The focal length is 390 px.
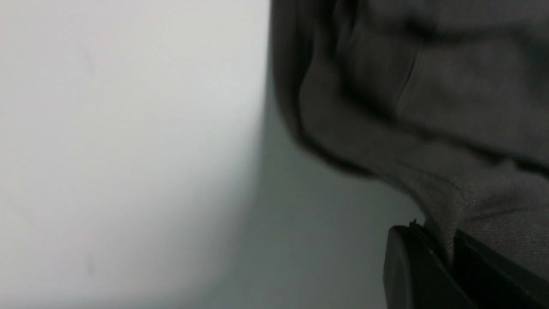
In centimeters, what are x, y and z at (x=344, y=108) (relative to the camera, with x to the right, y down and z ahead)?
(3.7, -2.8, 21.0)

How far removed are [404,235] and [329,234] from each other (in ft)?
0.44

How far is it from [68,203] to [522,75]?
240mm

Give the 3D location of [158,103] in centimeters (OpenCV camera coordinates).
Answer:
(-6.0, -2.9, 20.0)

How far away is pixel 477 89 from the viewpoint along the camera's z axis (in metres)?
0.20

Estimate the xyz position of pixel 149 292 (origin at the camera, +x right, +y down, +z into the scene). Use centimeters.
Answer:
(-6.6, 6.9, 20.1)

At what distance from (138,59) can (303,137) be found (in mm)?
98

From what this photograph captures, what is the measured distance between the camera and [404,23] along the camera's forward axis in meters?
0.21

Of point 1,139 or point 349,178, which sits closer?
point 1,139

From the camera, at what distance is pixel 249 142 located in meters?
0.22

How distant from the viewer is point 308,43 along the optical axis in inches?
8.79

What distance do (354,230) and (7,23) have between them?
0.694 feet

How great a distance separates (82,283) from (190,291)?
0.173 feet

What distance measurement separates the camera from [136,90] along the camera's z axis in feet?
0.64

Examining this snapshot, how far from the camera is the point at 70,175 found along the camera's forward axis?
18.6 centimetres

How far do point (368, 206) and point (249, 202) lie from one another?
0.254ft

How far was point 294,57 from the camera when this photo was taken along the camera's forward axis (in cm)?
22.5

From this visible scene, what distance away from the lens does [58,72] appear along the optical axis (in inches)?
7.17

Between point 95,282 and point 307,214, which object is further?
point 307,214

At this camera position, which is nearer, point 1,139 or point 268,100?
point 1,139

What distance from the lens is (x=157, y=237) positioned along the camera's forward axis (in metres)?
0.20
